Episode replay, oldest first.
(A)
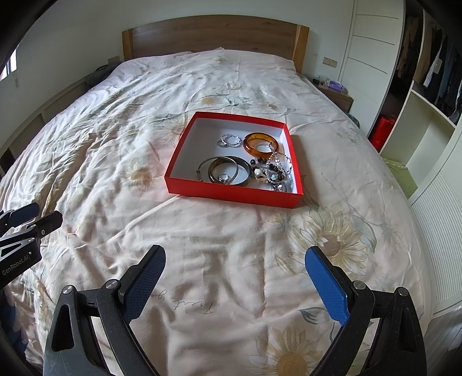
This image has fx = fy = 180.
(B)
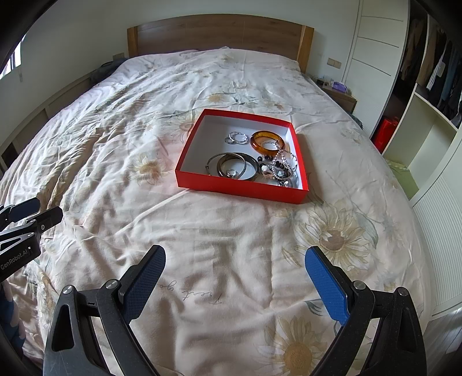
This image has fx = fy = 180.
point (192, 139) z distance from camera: 31.1 cm
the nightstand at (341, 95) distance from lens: 127.5 cm
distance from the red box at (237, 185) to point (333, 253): 17.6 cm
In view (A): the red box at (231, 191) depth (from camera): 25.0 cm
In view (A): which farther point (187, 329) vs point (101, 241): point (101, 241)
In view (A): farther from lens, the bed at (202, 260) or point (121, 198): point (121, 198)
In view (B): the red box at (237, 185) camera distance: 25.8 cm
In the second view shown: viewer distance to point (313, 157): 34.1 cm
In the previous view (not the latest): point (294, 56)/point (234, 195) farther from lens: point (294, 56)
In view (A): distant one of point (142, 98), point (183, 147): point (142, 98)
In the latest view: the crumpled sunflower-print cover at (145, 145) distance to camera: 34.2 cm
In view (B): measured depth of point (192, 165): 30.8 cm
